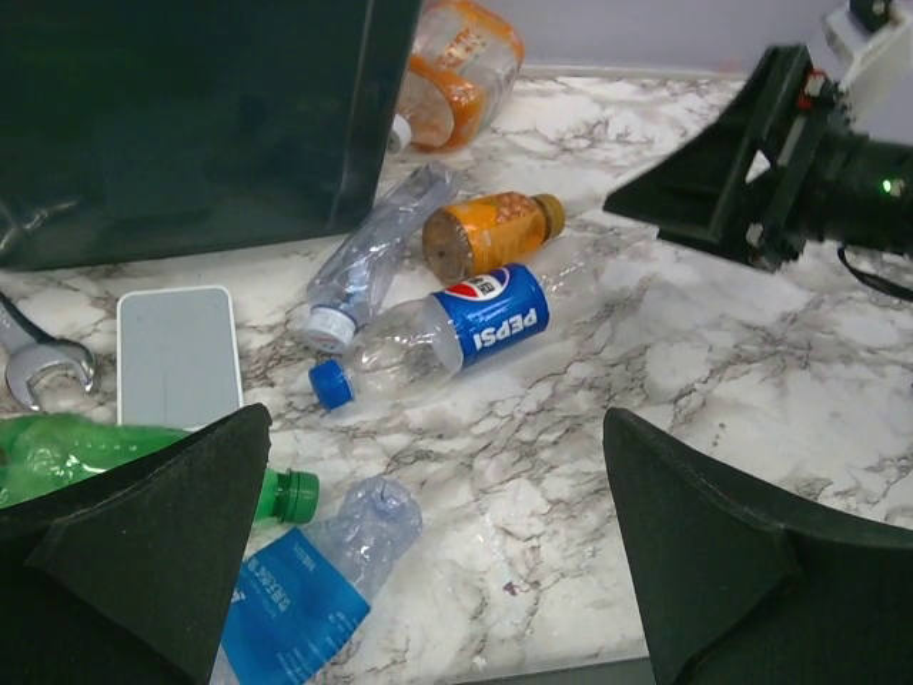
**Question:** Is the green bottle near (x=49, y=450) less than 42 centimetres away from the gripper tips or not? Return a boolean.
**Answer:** true

